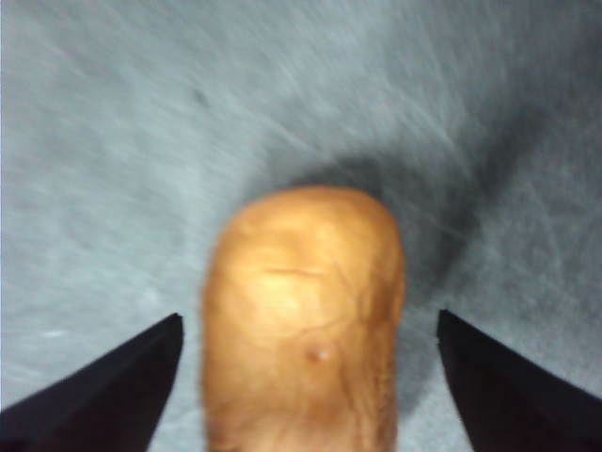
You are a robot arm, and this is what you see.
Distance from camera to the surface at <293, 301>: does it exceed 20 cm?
no
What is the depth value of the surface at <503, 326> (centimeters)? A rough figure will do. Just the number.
13
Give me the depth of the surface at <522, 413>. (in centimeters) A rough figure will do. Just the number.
8
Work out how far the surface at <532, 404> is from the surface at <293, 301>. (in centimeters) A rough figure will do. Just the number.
5
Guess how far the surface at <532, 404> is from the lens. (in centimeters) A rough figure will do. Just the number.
8
